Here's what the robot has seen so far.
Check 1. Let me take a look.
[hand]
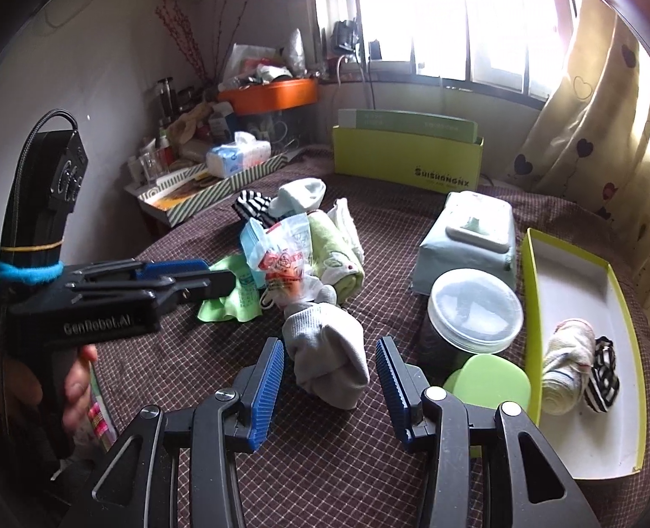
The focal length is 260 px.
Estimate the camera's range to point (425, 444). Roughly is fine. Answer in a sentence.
The estimated depth of point (425, 444) from the camera is 0.06 m.

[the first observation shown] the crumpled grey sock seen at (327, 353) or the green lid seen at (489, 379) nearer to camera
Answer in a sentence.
Of the two, the crumpled grey sock seen at (327, 353) and the green lid seen at (489, 379), the one nearest the camera is the green lid.

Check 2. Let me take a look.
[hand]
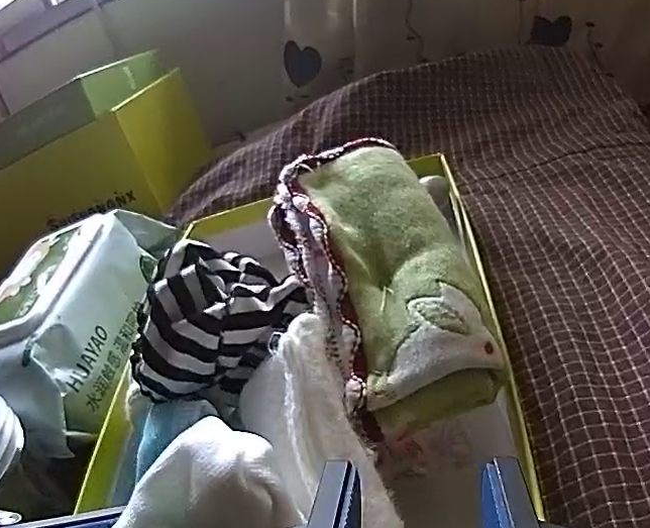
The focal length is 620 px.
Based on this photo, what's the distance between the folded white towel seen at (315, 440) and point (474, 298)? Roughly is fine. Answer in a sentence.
Taking depth into account, the folded white towel seen at (315, 440) and point (474, 298) are 0.07 m apart.

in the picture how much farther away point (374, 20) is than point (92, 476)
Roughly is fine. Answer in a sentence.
Taking point (92, 476) as the reference, point (374, 20) is farther away by 0.34 m.

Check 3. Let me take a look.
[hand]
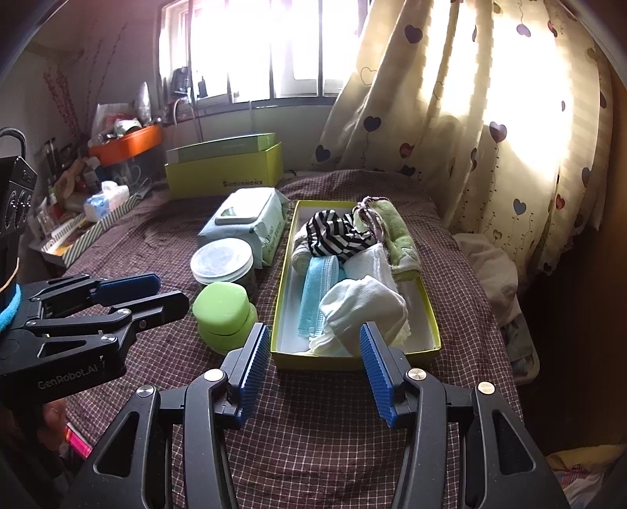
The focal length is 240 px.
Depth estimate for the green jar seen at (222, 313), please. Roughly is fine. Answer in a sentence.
The z-distance from the camera to the green jar seen at (222, 313) is 0.19 m.

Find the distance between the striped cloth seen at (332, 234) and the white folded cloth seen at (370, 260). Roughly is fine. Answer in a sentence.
Between the striped cloth seen at (332, 234) and the white folded cloth seen at (370, 260), the distance is 0.05 m.

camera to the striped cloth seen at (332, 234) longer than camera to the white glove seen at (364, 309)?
yes

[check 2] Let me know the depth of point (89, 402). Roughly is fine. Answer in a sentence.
Seen from the camera, point (89, 402) lies at a depth of 0.27 m.

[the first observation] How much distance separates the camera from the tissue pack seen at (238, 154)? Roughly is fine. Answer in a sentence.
Measured from the camera, the tissue pack seen at (238, 154) is 0.55 m away.

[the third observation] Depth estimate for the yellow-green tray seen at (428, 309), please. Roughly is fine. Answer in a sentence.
The depth at the yellow-green tray seen at (428, 309) is 0.23 m.

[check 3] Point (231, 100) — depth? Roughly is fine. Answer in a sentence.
Point (231, 100) sits 0.59 m from the camera.

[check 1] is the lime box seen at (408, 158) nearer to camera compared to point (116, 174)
yes

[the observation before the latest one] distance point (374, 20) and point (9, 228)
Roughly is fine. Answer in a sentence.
The real-world distance between point (374, 20) and point (9, 228) is approximately 0.39 m.

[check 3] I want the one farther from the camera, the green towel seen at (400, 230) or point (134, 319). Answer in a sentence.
Measured from the camera, the farther of the green towel seen at (400, 230) and point (134, 319) is the green towel seen at (400, 230).

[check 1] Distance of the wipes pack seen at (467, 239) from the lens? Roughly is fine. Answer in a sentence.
The estimated depth of the wipes pack seen at (467, 239) from the camera is 0.21 m.

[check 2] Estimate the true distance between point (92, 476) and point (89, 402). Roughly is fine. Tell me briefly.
Straight-line distance, point (92, 476) to point (89, 402): 0.06 m.

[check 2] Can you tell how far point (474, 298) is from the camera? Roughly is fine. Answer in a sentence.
The depth at point (474, 298) is 0.18 m.

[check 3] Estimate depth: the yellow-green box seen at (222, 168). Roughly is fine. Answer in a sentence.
The distance between the camera and the yellow-green box seen at (222, 168) comes out to 0.48 m.

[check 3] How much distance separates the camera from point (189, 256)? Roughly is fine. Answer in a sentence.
Point (189, 256) is at a depth of 0.35 m.

